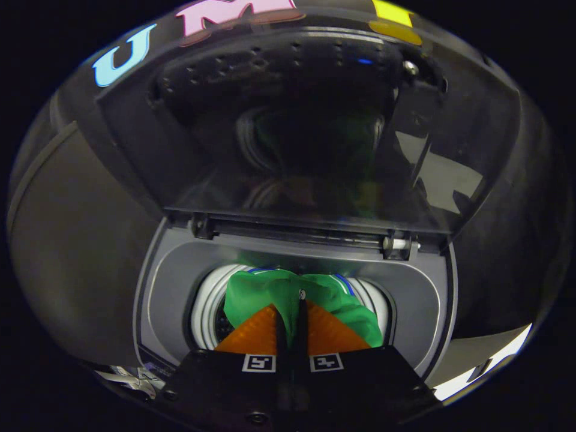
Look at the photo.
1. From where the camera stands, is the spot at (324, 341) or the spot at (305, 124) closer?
the spot at (324, 341)
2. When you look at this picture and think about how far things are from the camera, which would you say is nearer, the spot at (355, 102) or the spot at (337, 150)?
the spot at (355, 102)
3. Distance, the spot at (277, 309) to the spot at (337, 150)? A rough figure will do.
137mm
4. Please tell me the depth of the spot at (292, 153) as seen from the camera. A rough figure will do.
138mm
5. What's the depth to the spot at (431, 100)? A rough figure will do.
76mm
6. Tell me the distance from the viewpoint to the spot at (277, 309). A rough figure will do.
121mm
